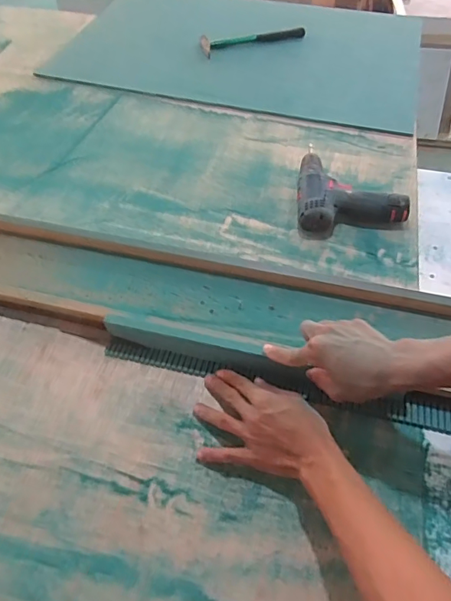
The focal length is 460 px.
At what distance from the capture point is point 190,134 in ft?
3.000

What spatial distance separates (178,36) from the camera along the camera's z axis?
1.108 m

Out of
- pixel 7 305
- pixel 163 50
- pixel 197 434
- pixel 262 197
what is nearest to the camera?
pixel 197 434

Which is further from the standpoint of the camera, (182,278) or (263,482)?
(182,278)

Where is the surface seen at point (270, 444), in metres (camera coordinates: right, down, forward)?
(0.053, 0.152, 0.559)

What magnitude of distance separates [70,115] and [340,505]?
0.890 m

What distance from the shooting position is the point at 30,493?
60.2 cm

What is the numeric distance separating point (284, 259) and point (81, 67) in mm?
716

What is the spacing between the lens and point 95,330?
70.4 cm

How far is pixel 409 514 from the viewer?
0.563m

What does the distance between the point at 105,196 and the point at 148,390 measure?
0.379 meters

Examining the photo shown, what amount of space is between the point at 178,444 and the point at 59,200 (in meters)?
0.480

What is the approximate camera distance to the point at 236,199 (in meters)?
0.822

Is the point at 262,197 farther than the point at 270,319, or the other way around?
the point at 262,197

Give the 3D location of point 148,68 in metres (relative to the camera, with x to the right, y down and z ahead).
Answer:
(-0.186, -0.562, 1.039)

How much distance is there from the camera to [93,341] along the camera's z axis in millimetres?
696

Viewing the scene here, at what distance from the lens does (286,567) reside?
21.62 inches

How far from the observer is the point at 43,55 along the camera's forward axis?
3.567 ft

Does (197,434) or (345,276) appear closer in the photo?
(197,434)

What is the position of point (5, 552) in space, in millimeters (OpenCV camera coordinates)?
(-230, 254, 575)

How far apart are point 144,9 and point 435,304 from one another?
109.6cm

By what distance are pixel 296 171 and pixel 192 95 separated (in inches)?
13.06

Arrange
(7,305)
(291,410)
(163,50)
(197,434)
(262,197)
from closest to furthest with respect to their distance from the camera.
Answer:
(291,410) → (197,434) → (7,305) → (262,197) → (163,50)
